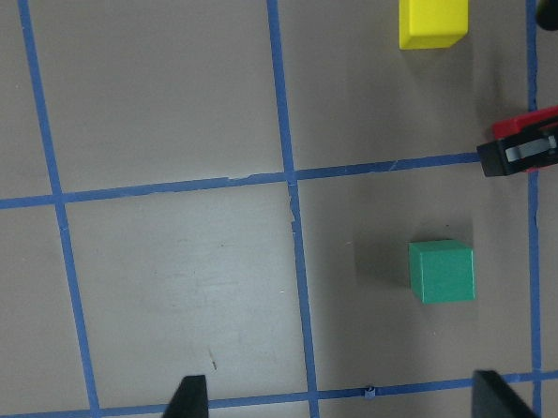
**Question:** distance left right from fingers to the green block at column 443, row 269?
**Answer:** right: 114 mm

**Question:** how far till the fingertips are even with the yellow block at column 432, row 23
**Answer:** about 232 mm

**Question:** in the cam frame, jaws up or down toward the yellow block at column 432, row 23
**Answer:** up

**Question:** Does aligning the hand with the yellow block at column 432, row 23 involve moving right?
**Answer:** yes

**Question:** How far in the gripper's pointing direction does the green block at column 443, row 269 lie beyond the fingertips?
**Answer:** about 240 mm

